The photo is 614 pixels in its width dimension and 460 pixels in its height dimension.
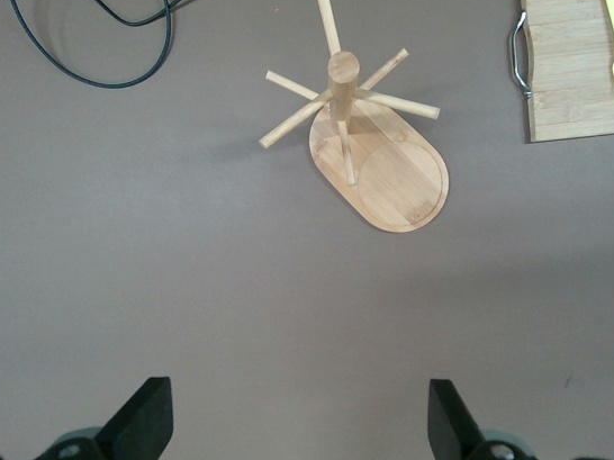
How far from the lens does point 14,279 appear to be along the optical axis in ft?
2.190

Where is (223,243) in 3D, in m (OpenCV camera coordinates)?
(-0.122, 0.020, 0.643)

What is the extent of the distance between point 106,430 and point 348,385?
570 mm

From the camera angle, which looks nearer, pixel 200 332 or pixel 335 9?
pixel 335 9

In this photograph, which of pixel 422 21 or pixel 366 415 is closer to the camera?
pixel 422 21

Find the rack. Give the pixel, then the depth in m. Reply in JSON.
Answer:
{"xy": [380, 163], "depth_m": 0.609}

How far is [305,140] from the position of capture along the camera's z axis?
24.60 inches

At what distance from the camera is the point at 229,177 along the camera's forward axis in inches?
25.03

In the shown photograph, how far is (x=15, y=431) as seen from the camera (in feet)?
2.246

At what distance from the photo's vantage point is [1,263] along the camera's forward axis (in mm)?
667

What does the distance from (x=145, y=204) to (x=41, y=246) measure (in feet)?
0.566

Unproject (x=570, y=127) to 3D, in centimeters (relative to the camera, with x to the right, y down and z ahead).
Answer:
(36.3, -14.1, 58.3)

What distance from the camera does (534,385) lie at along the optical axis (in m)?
0.629

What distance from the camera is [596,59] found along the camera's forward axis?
57.4cm

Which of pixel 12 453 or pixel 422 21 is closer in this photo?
pixel 422 21

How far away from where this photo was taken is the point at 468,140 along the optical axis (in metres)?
0.610

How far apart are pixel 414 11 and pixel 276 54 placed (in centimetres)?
20.1

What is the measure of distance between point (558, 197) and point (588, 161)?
65 mm
